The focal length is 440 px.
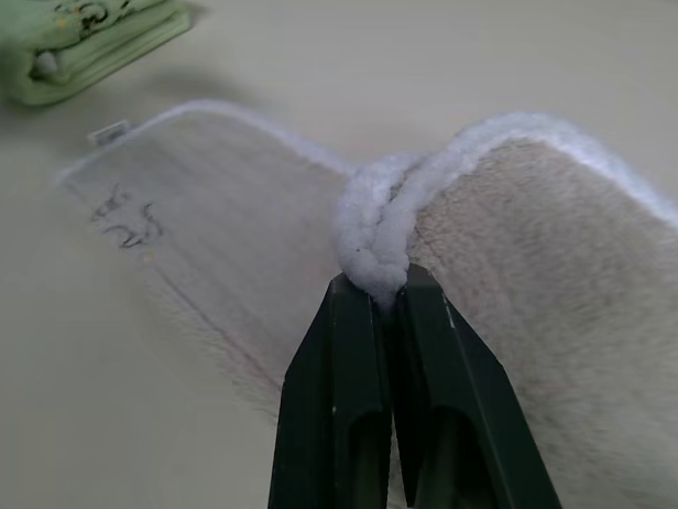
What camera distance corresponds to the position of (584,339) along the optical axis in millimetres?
100

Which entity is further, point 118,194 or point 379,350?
point 118,194

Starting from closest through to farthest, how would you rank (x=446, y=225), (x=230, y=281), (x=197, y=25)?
(x=446, y=225) < (x=230, y=281) < (x=197, y=25)

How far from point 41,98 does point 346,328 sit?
0.330 m

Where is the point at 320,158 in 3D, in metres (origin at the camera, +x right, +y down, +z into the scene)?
(-0.010, -0.052, 0.236)

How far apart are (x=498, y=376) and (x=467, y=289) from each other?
0.131 feet

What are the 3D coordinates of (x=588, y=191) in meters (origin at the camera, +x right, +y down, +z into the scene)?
(0.060, -0.015, 0.105)

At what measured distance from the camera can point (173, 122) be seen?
26.5 cm

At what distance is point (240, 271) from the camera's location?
0.635 feet

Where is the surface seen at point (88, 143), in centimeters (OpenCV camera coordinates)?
(-16.0, -7.1, 27.3)

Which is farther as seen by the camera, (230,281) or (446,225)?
(230,281)

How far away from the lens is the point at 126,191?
23.4cm

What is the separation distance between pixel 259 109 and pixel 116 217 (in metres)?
0.111

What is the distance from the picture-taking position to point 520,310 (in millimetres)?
101

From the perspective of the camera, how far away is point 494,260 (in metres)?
0.103

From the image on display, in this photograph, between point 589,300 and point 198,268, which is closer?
point 589,300

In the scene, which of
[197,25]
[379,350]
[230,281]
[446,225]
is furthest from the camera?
[197,25]

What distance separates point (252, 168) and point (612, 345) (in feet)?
0.611

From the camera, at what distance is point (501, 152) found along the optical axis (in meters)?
0.103

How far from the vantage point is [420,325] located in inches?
2.67

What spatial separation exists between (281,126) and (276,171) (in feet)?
0.148

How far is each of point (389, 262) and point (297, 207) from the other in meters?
0.136

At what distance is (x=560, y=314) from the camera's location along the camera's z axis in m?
0.102
